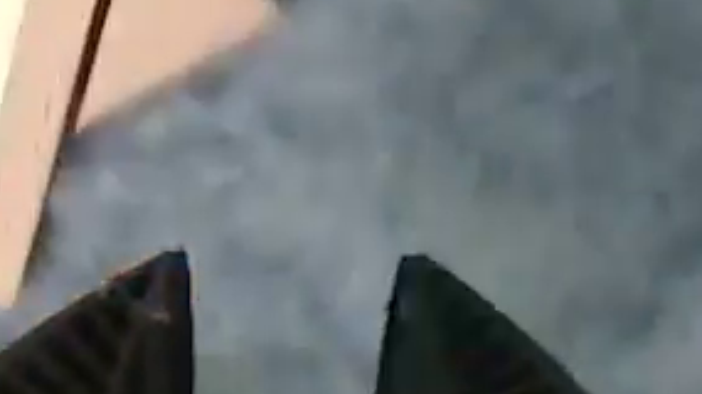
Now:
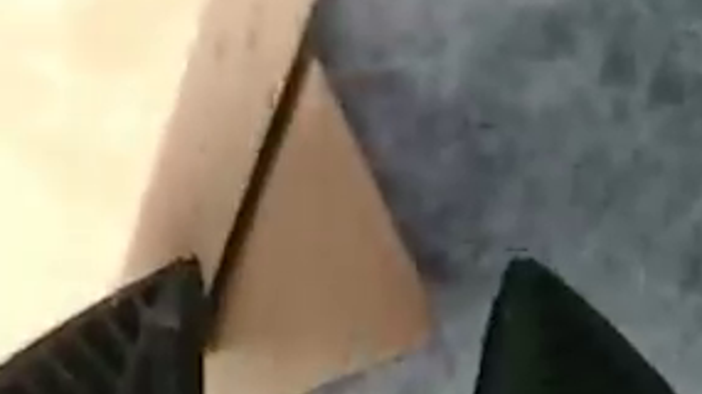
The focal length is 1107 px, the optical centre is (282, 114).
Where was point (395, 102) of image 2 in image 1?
out of view
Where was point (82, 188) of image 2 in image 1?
out of view
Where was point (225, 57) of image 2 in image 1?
out of view
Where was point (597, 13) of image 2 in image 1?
out of view
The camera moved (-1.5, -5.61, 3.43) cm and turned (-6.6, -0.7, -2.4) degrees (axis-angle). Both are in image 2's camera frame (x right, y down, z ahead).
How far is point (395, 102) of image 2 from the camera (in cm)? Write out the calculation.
Same point in image 1: out of view, so can't triangulate
Depth ≈ 12.1 cm
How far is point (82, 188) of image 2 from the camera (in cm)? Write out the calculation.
Same point in image 1: out of view, so can't triangulate
Depth ≈ 12.2 cm
